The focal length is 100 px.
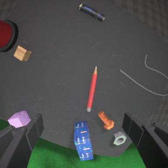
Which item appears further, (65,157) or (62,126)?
(65,157)

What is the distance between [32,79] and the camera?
22.1 centimetres

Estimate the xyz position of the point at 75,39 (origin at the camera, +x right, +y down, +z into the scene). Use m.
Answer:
(-0.018, -0.100, 0.209)

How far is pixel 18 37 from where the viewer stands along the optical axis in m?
0.20

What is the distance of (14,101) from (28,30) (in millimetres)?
199

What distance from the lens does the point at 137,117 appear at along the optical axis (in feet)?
0.87

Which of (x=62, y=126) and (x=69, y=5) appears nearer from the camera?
(x=69, y=5)

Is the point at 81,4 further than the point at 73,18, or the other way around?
the point at 73,18

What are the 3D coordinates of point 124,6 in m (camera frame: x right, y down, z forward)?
(0.114, -0.209, 0.197)

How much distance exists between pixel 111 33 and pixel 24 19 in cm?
22.6

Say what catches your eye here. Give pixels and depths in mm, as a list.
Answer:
- box (83, 141): 183 mm
- nut (118, 136): 256 mm
- block (19, 119): 199 mm
- cube (22, 53): 181 mm
- bolt (106, 120): 238 mm
- battery (91, 12): 181 mm

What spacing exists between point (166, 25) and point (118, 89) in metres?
0.29

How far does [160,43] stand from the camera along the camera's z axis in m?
0.22

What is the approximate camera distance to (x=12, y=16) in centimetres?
17.8

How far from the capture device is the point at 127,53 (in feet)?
0.73

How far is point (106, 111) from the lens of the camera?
25.2cm

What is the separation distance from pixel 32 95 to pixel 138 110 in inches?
11.95

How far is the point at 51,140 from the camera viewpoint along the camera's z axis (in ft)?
0.87
